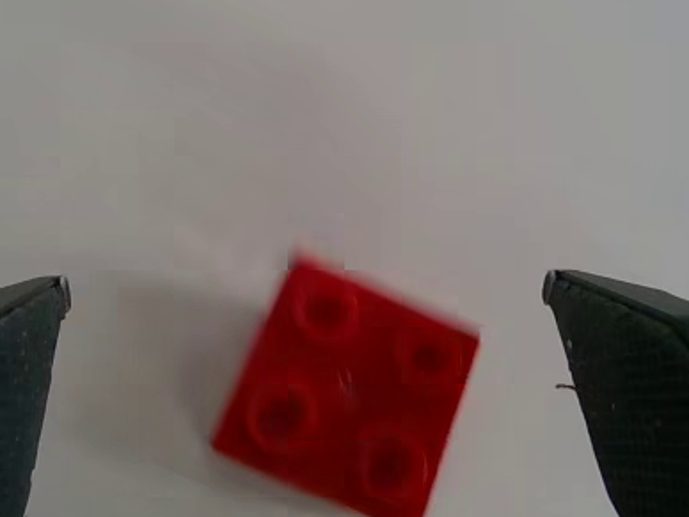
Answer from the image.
Query: Depth of the red cube from the viewer? In cm, please.
Result: 10.3 cm
Query: Could you tell me whether the red cube would fit into a gap 1 cm wide? Return a boolean.
Result: false
